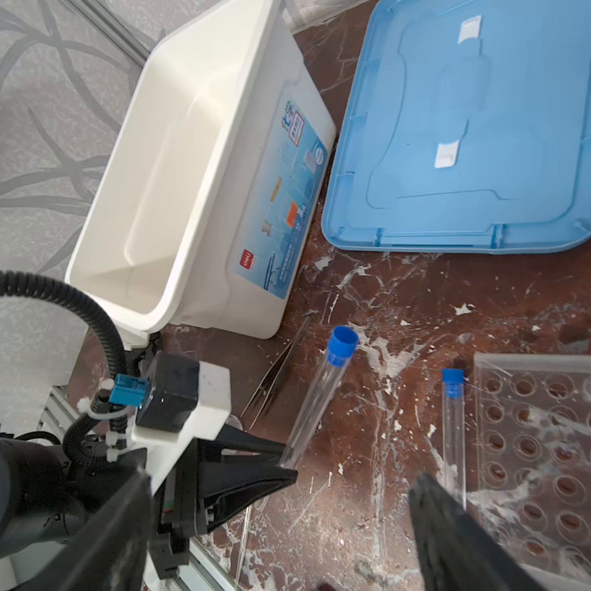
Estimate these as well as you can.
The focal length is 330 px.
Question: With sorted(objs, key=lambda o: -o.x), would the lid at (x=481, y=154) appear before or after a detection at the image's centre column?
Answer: before

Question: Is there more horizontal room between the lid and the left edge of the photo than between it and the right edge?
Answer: yes

